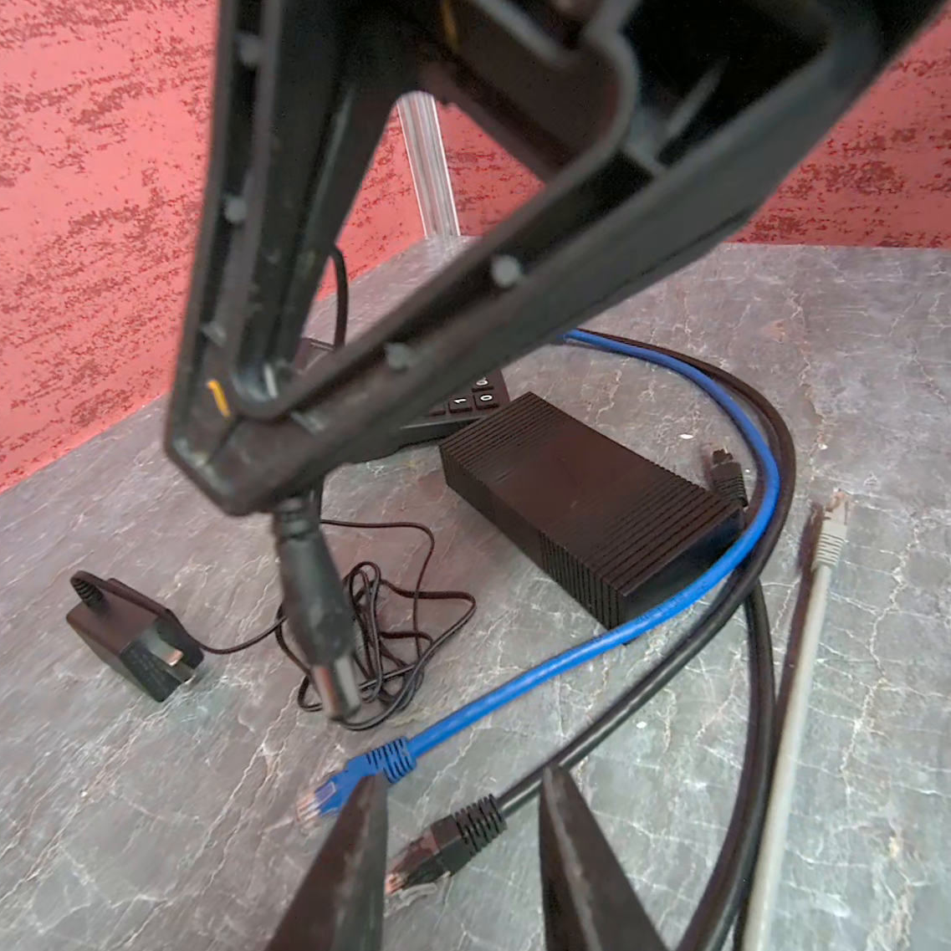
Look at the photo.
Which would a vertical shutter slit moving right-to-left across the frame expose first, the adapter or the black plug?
The black plug
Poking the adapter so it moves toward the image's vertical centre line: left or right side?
Left
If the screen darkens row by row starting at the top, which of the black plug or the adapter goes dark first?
The adapter
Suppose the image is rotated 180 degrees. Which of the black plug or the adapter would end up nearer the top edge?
The black plug
